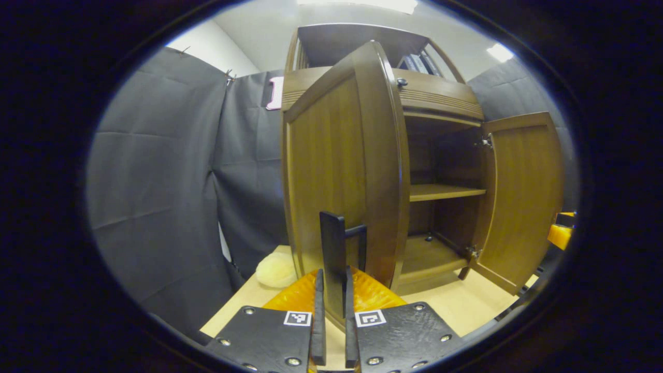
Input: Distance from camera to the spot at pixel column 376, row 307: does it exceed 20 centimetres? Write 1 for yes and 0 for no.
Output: 0
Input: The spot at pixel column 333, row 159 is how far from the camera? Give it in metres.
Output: Around 0.153 metres.
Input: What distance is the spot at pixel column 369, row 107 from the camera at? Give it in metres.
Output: It's about 0.107 metres away.
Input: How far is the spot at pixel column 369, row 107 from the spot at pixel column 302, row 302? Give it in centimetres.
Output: It's about 15.2 centimetres.
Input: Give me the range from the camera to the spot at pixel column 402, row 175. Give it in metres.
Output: Depth: 0.097 metres.
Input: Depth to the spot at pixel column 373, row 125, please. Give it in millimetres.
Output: About 107 millimetres.
